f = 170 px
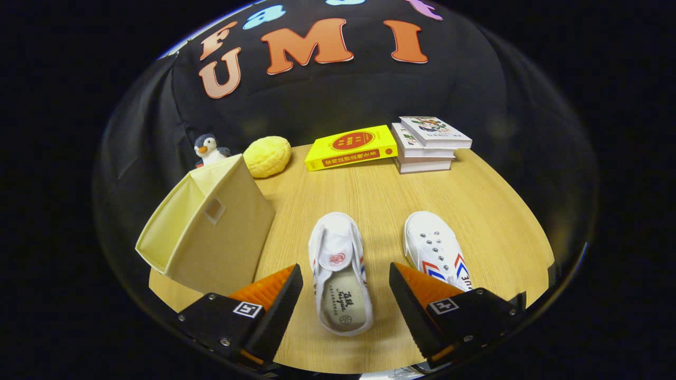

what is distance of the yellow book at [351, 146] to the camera 0.461 metres
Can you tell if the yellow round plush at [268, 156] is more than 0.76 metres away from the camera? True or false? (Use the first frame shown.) False
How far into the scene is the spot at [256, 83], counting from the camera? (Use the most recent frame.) 0.524 metres
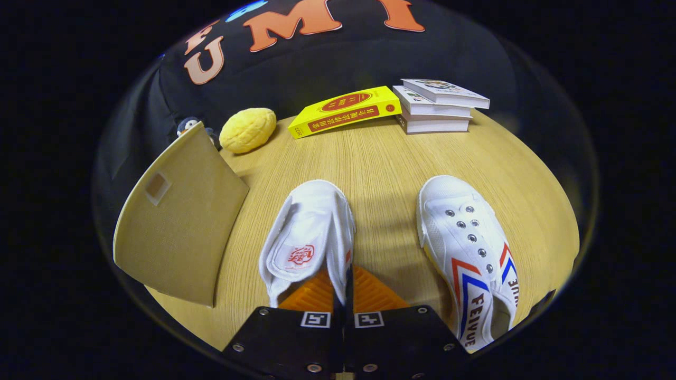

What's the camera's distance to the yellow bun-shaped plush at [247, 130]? 0.351 metres
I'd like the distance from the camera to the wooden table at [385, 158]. 0.273 metres
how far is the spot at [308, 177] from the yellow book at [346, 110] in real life 0.189 metres
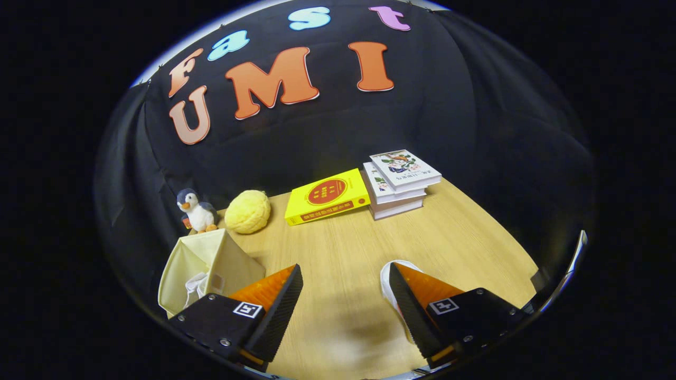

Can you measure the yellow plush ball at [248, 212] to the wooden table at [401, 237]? 0.430 metres
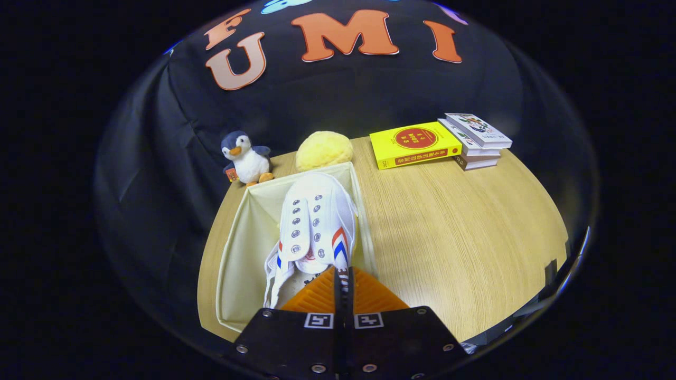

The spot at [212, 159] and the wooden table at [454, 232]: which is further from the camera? The spot at [212, 159]
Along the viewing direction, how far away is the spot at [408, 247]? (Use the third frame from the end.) 0.165 metres
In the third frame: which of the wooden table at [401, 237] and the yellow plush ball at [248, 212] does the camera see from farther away The yellow plush ball
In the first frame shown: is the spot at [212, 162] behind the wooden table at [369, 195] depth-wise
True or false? True
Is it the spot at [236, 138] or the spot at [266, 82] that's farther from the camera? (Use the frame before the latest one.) The spot at [236, 138]
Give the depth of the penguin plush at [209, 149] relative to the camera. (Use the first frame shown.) 0.492 metres
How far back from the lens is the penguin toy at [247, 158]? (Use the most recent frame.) 0.492 metres
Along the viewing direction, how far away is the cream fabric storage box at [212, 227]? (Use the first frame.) 0.182 metres
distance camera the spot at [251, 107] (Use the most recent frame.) 0.583 metres
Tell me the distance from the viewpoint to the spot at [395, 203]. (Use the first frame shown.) 0.348 metres
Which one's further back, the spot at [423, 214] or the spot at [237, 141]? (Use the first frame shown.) The spot at [237, 141]
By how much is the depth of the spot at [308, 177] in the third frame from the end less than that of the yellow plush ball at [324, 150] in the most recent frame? 0.142 metres
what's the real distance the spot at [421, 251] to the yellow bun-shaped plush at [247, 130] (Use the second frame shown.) 0.450 metres
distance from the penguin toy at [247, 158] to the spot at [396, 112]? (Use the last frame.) 0.595 metres
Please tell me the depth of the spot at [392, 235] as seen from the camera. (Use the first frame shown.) 0.288 metres
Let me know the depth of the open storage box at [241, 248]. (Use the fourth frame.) 0.218 metres
